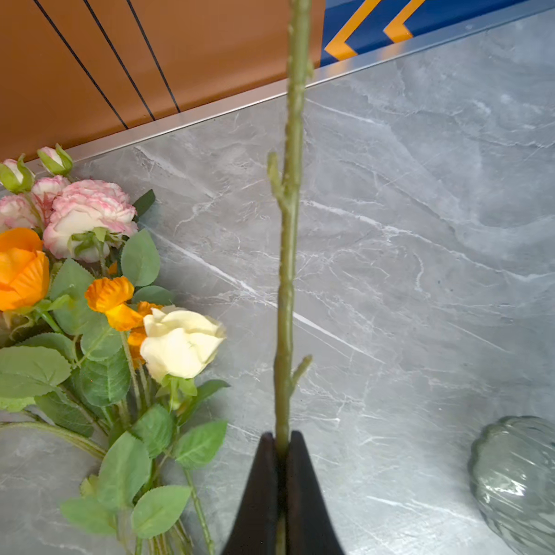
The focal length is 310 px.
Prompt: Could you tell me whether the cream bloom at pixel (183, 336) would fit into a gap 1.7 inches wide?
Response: No

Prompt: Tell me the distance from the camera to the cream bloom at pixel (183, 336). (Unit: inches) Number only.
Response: 10.6

